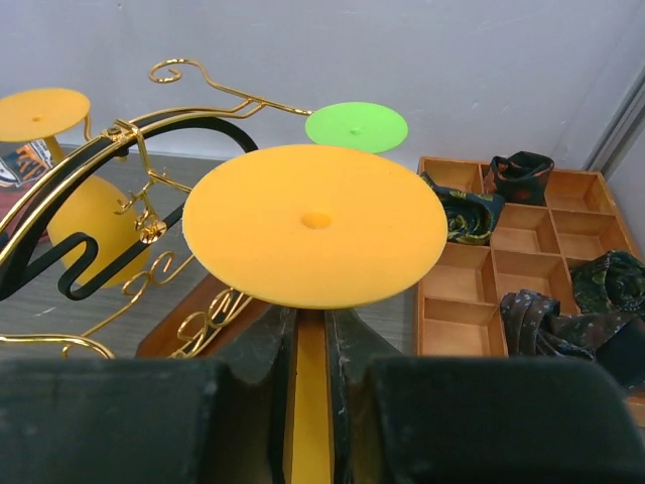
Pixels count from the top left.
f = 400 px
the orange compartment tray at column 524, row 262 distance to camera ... 0.488 metres.
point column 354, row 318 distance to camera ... 0.108 metres.
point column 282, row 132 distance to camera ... 0.656 metres.
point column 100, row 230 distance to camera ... 0.354 metres.
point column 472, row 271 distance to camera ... 0.513 metres.
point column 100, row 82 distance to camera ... 0.644 metres.
